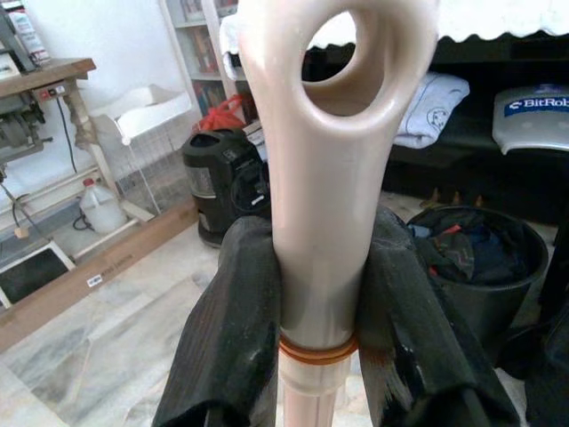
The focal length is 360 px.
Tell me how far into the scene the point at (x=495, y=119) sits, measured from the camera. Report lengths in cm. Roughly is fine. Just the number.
80
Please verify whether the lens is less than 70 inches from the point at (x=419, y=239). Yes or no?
yes
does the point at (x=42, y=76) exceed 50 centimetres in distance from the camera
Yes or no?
yes
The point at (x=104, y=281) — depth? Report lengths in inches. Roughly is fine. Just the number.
51
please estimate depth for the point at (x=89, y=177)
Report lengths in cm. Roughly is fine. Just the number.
154
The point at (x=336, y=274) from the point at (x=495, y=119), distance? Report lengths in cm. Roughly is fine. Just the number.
88
